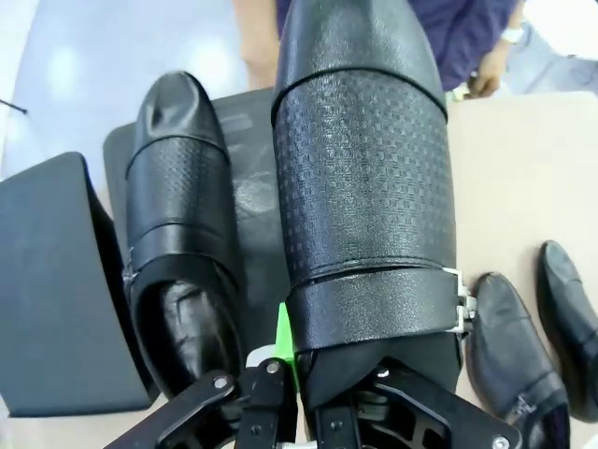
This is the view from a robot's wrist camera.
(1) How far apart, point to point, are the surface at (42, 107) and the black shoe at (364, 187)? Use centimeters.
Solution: Approximately 198.5 cm.
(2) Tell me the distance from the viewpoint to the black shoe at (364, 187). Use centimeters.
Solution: Approximately 10.2 cm.
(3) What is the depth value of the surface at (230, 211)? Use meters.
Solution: Approximately 0.230 m.
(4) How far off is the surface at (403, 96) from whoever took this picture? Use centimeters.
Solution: Approximately 10.9 cm.
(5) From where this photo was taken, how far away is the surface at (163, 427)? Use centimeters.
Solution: Approximately 7.7 cm.
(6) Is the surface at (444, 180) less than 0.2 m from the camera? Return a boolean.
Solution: True
